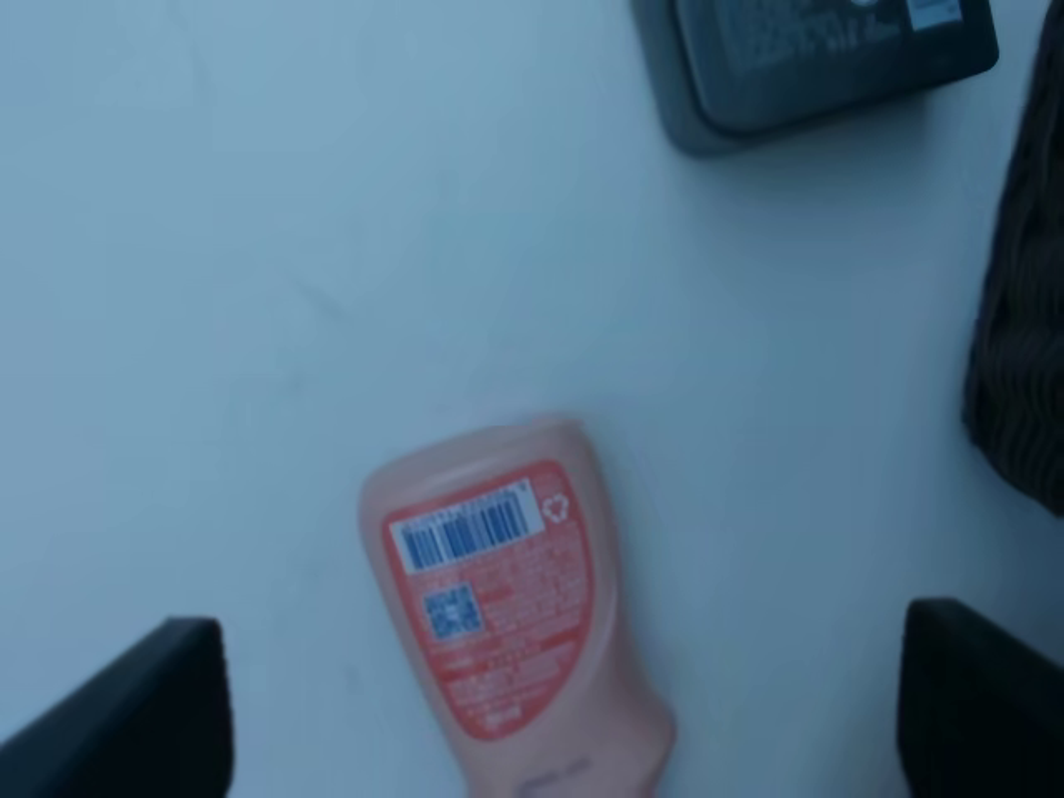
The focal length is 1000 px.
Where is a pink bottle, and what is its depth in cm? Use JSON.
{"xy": [499, 599], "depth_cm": 21.3}
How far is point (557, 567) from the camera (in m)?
0.214
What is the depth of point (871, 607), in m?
0.256
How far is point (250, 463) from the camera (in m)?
0.234
